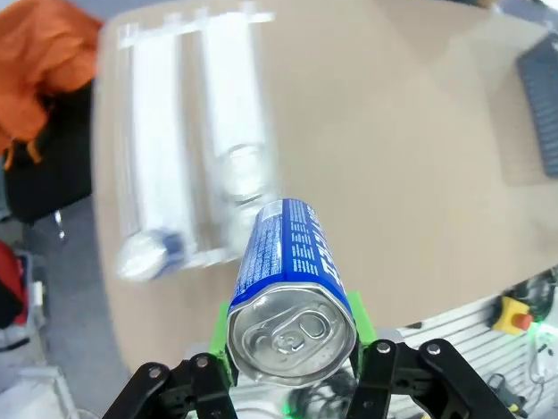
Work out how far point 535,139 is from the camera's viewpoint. 514 mm.
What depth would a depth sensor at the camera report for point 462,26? 520 mm.
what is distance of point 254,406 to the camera 525 mm.
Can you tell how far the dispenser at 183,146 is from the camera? 447 mm.
